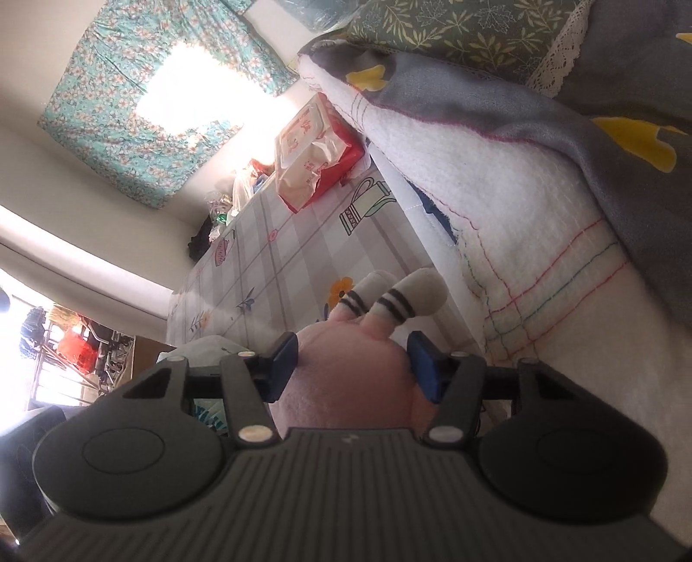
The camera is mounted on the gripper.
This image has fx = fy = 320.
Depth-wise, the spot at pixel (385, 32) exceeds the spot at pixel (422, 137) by seven centimetres.
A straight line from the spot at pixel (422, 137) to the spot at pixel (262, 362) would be seventeen centimetres long.
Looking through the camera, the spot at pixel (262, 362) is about ten centimetres away.
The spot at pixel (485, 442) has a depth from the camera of five centimetres.
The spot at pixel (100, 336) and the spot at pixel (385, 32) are two hundred thirty-five centimetres apart.
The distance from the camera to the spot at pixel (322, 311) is thirty-two centimetres.
